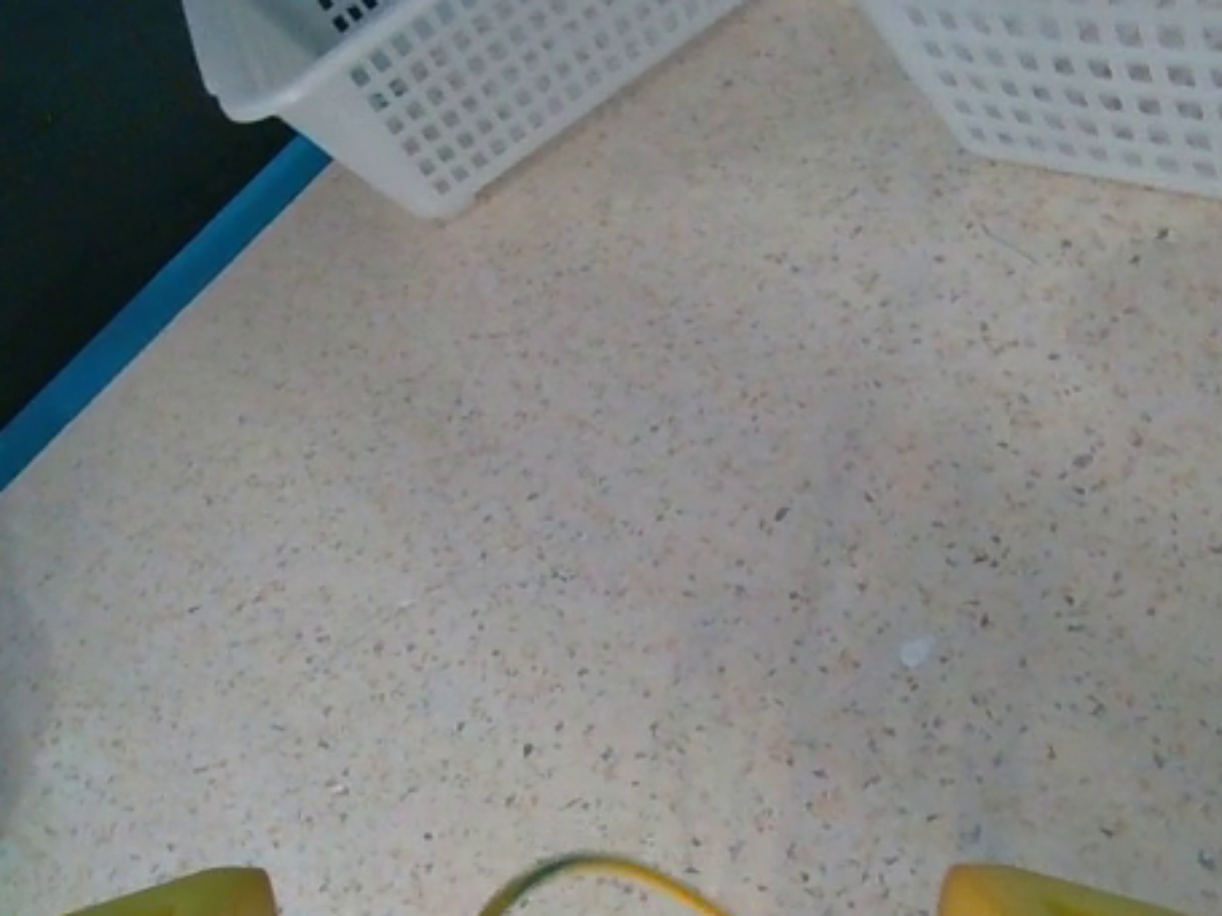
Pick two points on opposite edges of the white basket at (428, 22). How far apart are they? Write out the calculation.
Actual size: about 21.8 cm
Edges: (194, 47), (678, 47)
Size in the image = 678 - 194 = 484 px
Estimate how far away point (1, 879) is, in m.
0.393
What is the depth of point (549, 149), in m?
0.492
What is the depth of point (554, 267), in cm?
44.2
